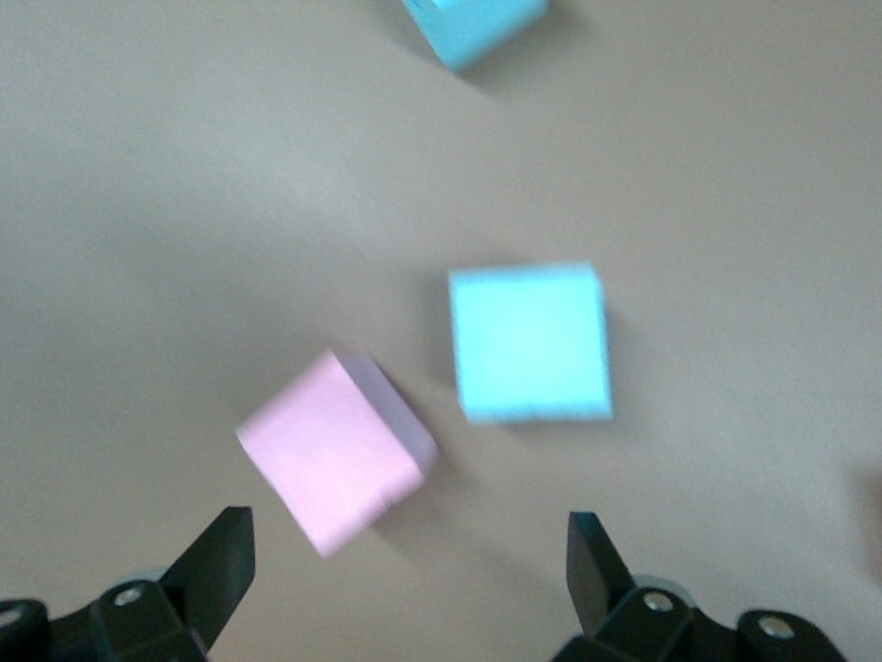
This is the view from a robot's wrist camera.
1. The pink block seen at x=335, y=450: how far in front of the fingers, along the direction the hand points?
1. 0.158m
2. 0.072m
2
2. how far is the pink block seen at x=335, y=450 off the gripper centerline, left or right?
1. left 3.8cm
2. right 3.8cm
1
